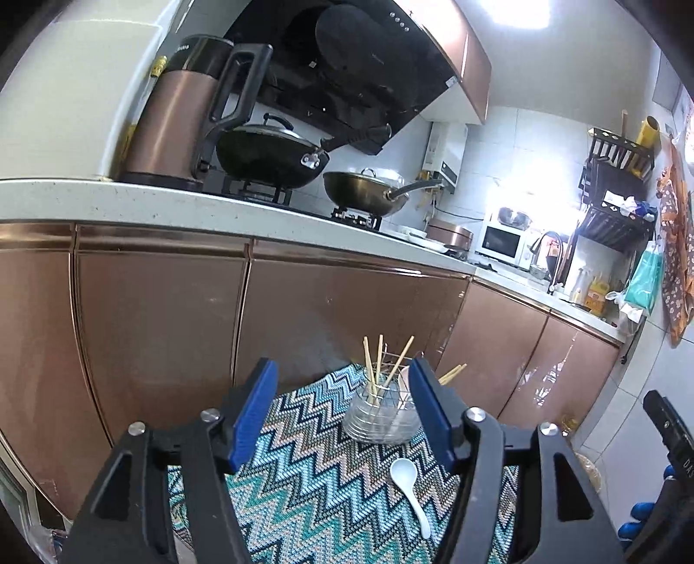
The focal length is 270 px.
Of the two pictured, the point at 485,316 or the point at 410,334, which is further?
the point at 485,316

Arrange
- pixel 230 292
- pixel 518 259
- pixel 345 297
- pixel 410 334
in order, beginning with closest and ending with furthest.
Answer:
pixel 230 292, pixel 345 297, pixel 410 334, pixel 518 259

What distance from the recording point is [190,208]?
0.282m

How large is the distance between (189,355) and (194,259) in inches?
5.98

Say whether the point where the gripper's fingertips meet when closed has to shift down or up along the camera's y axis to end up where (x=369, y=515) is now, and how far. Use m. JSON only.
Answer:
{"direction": "down", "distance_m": 0.273}

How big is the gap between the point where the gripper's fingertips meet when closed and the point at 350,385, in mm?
503

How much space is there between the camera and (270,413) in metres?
0.428

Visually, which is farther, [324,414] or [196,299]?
[324,414]

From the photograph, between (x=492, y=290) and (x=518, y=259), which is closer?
(x=492, y=290)

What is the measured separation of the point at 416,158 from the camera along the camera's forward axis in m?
1.494

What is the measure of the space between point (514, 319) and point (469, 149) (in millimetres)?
1375

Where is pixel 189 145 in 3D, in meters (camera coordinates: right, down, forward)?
(-0.220, -0.210, 0.293)

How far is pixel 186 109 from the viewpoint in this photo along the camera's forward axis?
26.4 centimetres

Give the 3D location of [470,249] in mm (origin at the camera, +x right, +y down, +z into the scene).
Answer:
(915, -304, 1739)

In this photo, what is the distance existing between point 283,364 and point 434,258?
570mm

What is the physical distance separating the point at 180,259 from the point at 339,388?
429 mm

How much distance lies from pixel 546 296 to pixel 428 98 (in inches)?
40.99

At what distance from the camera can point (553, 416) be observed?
0.896 metres

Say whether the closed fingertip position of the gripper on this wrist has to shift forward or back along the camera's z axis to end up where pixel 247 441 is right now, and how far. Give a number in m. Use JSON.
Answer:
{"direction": "back", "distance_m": 0.056}

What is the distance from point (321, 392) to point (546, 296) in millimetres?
1102

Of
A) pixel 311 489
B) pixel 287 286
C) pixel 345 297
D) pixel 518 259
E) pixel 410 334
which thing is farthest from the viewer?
pixel 518 259

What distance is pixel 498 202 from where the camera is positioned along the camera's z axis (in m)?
1.585

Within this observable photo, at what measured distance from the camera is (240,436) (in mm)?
70

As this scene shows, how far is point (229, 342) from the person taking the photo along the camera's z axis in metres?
0.403

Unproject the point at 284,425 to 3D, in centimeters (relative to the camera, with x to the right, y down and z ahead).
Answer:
(-10.1, 23.2, 41.4)

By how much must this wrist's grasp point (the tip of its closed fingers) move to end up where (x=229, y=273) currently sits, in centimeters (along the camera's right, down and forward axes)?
(-16.5, -6.2, 23.3)

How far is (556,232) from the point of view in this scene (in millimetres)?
1302
